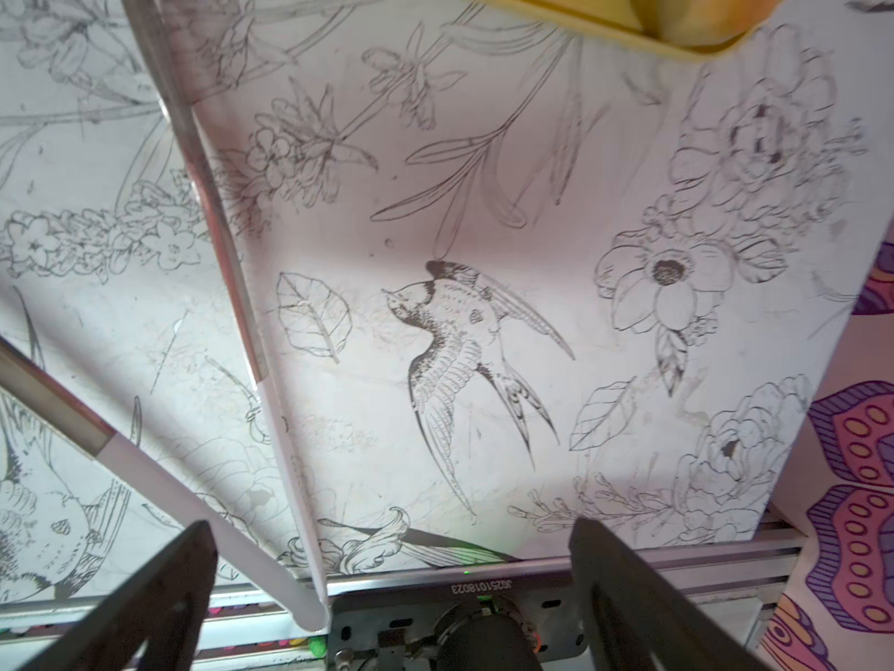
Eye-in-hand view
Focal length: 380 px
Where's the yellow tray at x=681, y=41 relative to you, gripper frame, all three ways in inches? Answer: right by 4.9 in / up by 4.7 in / forward by 5.5 in
